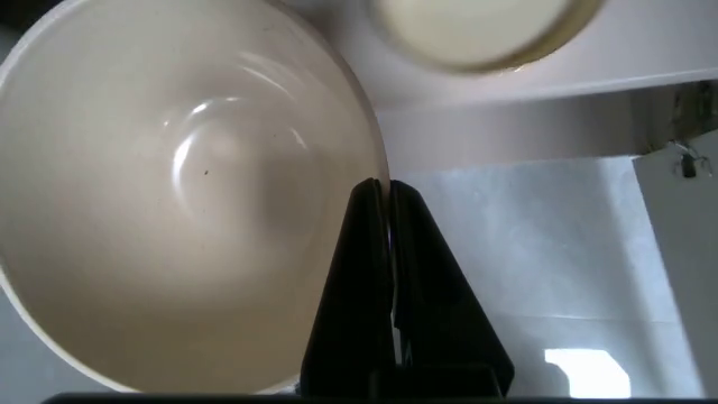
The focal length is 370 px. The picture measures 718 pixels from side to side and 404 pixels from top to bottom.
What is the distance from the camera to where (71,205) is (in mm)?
149

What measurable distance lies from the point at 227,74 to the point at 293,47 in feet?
0.124

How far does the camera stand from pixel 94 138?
153mm

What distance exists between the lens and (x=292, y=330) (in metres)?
0.146

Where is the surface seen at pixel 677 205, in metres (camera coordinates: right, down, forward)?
(0.338, 0.005, 0.389)

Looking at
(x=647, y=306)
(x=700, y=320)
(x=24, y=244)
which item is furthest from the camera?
(x=647, y=306)

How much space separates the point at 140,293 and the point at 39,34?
10.2 cm

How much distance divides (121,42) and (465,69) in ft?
0.659

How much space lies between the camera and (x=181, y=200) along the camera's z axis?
0.559 ft

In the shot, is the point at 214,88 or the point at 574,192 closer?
the point at 214,88

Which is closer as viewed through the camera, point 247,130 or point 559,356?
point 247,130

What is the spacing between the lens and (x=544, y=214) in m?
0.590

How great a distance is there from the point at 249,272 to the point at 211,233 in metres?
0.026

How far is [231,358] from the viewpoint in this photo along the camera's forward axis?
5.73 inches

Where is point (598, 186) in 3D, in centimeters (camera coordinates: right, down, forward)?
(37.2, -2.2, 56.8)

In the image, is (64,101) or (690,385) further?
(690,385)

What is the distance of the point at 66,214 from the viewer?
0.148m

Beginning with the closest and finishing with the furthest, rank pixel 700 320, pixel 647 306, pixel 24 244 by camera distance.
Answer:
pixel 24 244, pixel 700 320, pixel 647 306

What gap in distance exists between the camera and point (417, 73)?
0.860ft

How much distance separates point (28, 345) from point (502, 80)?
2.256 ft

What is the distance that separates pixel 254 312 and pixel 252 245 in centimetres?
3.0

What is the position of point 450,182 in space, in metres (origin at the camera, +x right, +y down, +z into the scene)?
(0.159, -0.033, 0.638)

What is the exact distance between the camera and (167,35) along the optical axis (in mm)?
141
